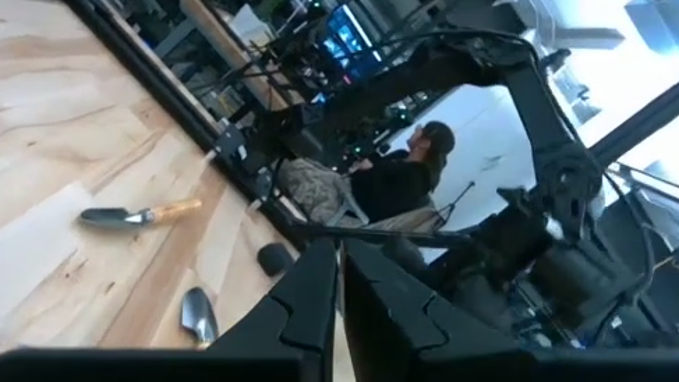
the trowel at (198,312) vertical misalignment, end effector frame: 8 inches down.
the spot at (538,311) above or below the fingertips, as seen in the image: Below.
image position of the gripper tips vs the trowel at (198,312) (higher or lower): Higher.
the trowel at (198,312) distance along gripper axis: 10 inches.
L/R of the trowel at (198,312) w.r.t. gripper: Left.
